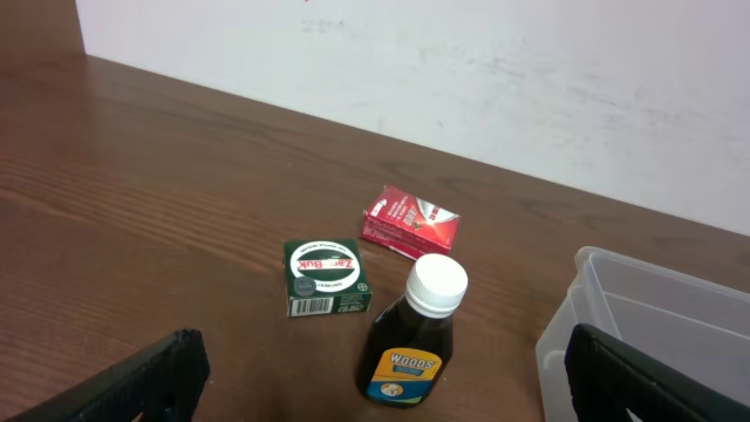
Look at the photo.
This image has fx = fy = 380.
**Question:** Which is the smaller physical object here, the white cap near x=438, y=280 or the green Zam-Buk box near x=329, y=288?
(A) the green Zam-Buk box (B) the white cap
**Answer:** (B)

**Question:** The white cap near x=438, y=280 stays put while the green Zam-Buk box near x=329, y=288 is moved to it. Is that move closer to the camera or farther from the camera?
(A) farther (B) closer
**Answer:** (B)

**Question:** So in this shot, is the white cap near x=438, y=280 right or left of the container near x=677, y=315?
(A) right (B) left
**Answer:** (B)

**Question:** Is the white cap near x=438, y=280 at a smaller or larger distance from the camera than the container near x=677, y=315? Pick closer or farther.
(A) closer (B) farther
**Answer:** (A)

**Question:** Horizontal position check: is the green Zam-Buk box near x=329, y=288 right or left of the container near x=677, y=315 in the image?
(A) left (B) right
**Answer:** (A)

